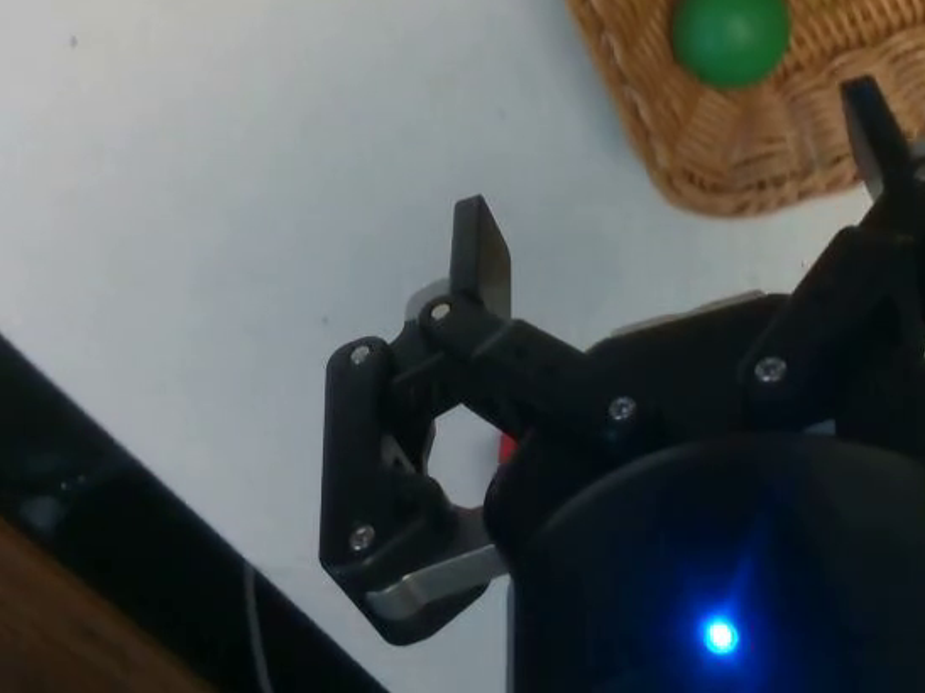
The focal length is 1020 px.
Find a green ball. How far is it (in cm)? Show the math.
Position in the image: (731, 21)
Endpoints: (672, 28), (790, 28)
Size in pixels = 790 - 672 = 118 px
Actual size ≈ 4.3 cm
Distance from the camera = focal length × actual size / size in pixels = 1020 × 4.3 / 118 = 37.2 cm
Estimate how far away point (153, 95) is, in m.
0.472
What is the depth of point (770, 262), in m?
0.511
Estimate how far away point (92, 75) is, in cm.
46.7
